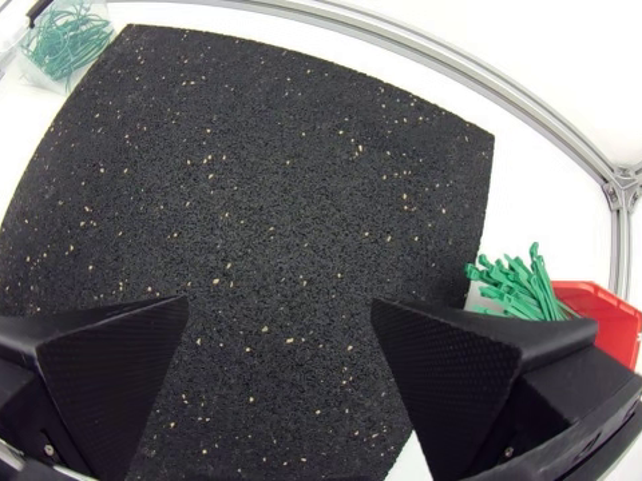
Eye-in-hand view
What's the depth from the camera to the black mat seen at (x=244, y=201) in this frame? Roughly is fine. 0.30 metres
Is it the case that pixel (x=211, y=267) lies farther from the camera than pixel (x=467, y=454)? Yes
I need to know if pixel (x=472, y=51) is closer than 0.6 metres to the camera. Yes
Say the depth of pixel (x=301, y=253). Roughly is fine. 0.30 metres
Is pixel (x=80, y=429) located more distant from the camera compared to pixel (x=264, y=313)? No
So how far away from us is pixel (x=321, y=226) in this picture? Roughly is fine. 0.30 metres
